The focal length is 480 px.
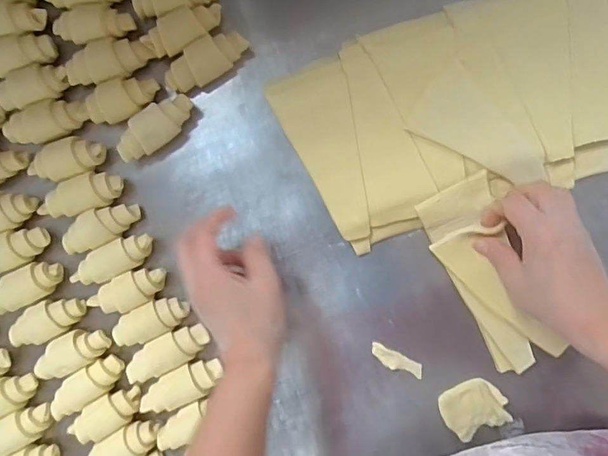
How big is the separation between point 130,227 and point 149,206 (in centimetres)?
2.7

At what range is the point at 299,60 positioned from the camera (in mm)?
458

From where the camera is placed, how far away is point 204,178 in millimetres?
472

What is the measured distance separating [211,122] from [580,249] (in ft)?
1.123

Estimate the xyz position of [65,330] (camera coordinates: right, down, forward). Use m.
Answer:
(-0.233, 0.100, 0.475)

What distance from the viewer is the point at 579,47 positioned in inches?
17.22

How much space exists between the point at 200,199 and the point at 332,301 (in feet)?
0.535

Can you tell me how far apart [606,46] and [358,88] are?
8.88 inches

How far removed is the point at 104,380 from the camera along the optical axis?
465 millimetres

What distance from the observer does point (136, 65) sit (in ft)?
1.501

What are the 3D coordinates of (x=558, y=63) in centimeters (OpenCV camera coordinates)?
(23.0, -14.8, 43.7)

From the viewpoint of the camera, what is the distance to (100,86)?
45.0 centimetres

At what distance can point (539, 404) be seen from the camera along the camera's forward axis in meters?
0.467

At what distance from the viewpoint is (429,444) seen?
460 mm

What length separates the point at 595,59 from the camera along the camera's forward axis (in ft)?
1.434

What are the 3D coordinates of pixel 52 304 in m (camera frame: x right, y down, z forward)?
(-0.244, 0.074, 0.470)

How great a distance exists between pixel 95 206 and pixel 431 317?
34.0cm

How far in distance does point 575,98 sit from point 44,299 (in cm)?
53.5
